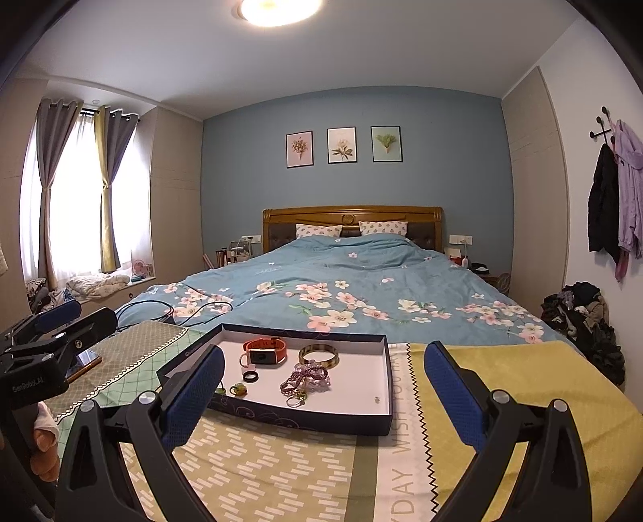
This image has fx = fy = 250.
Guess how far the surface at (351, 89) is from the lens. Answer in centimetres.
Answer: 207.4 centimetres
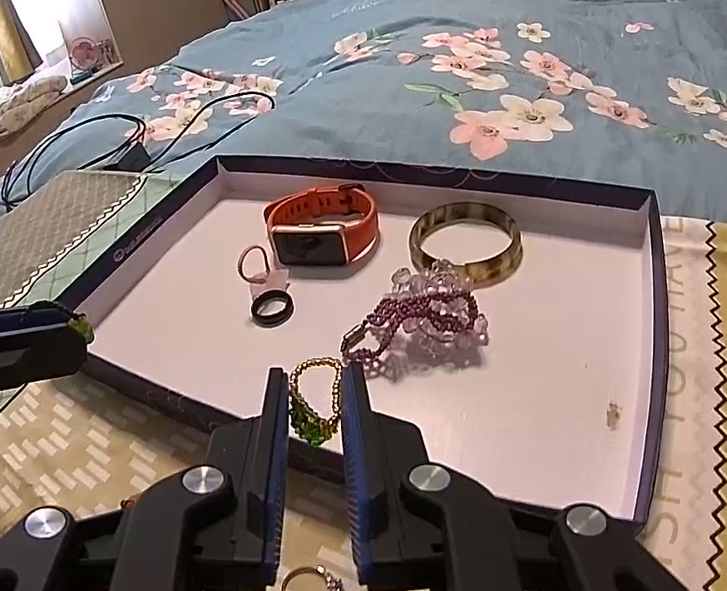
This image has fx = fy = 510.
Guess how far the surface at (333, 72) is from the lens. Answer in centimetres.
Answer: 69.0 centimetres
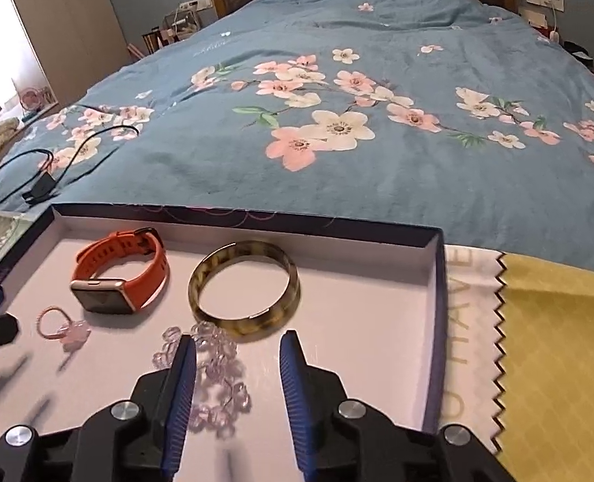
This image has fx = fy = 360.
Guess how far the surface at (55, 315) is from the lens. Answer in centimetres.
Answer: 19.9 centimetres
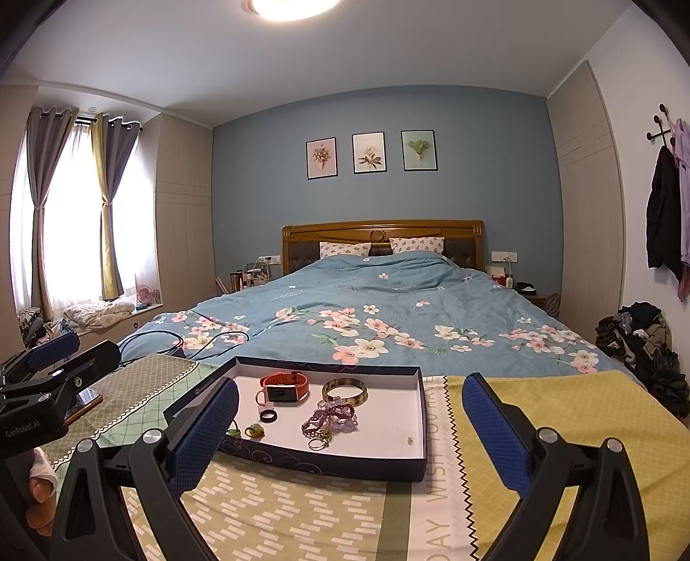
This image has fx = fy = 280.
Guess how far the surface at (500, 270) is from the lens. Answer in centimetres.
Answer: 218.6 centimetres
